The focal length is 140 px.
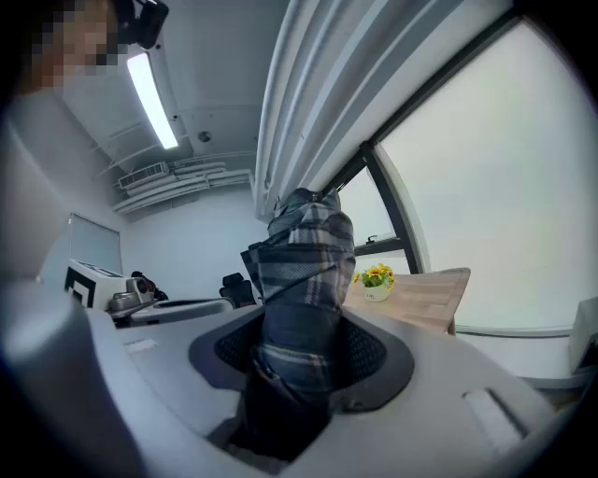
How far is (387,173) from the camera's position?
981 mm

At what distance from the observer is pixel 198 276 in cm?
212.5

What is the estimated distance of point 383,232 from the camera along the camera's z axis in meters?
1.231

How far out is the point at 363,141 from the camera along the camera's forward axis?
0.995m

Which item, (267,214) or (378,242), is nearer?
(378,242)

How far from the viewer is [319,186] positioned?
171.4cm

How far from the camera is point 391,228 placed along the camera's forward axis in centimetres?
113.7

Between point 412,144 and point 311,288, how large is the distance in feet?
3.976

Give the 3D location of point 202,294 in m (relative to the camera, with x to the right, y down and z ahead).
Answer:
(-1.752, 1.007, 2.075)

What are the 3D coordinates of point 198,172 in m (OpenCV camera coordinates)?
(-1.781, -1.128, 1.979)

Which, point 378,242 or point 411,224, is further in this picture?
point 378,242

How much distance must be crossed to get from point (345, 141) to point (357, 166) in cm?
31.2

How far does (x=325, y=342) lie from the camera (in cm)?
7.7

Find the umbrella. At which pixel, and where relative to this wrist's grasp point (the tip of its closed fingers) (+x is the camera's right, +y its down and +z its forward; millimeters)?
(301, 309), offset (7, -9, -27)

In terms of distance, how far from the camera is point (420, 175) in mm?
769

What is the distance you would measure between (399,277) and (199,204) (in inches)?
127.62

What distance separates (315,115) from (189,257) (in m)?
2.807

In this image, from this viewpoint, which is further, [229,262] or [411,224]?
[229,262]
